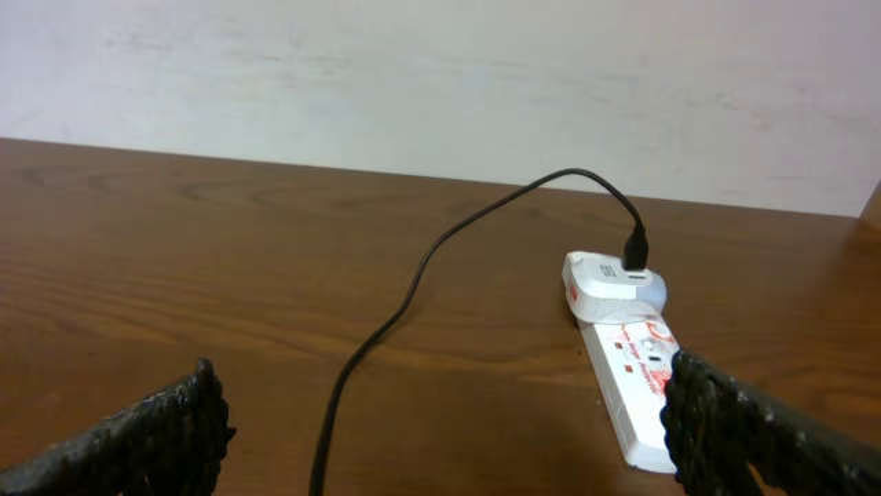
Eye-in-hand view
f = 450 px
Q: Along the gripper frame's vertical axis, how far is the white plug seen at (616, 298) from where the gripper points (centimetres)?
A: down: 9.9 centimetres
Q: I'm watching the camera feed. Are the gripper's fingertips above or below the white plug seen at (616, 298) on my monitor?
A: below
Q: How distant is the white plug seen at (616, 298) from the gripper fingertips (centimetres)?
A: 26.6 centimetres
